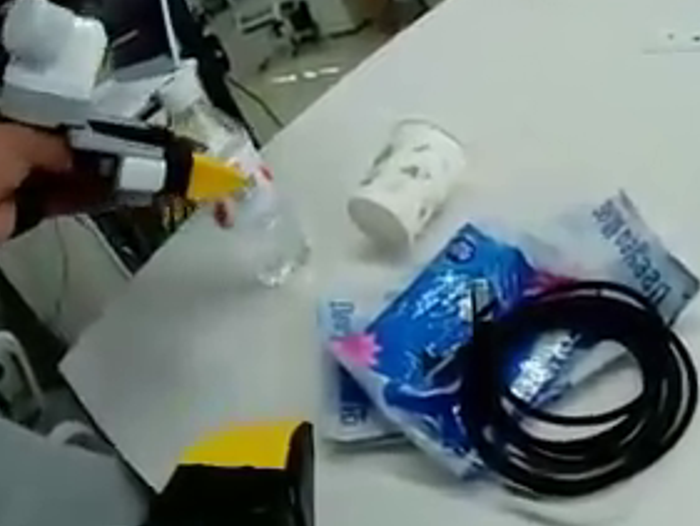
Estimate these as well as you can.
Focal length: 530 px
Point (208, 3) and the blue packet @ (467, 312) are 535.5cm apart.
The range from the camera to the blue packet @ (467, 312) is 29.1cm.
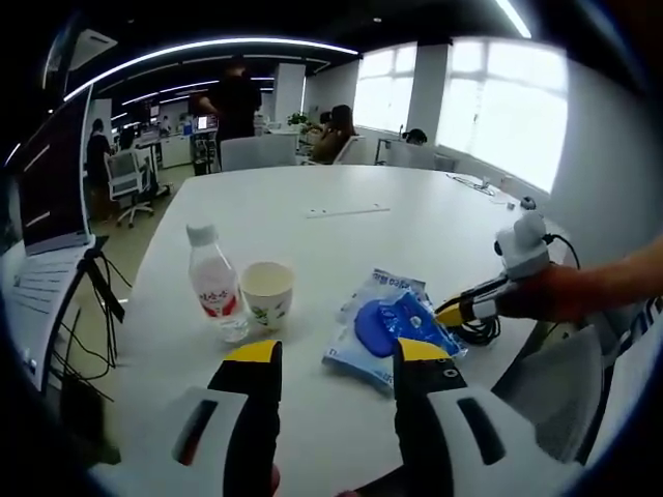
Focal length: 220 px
The white round table @ (342, 197) and the paper cup @ (266, 293) are 55.3cm apart.
The range from the camera to point (167, 184) is 263.8cm.
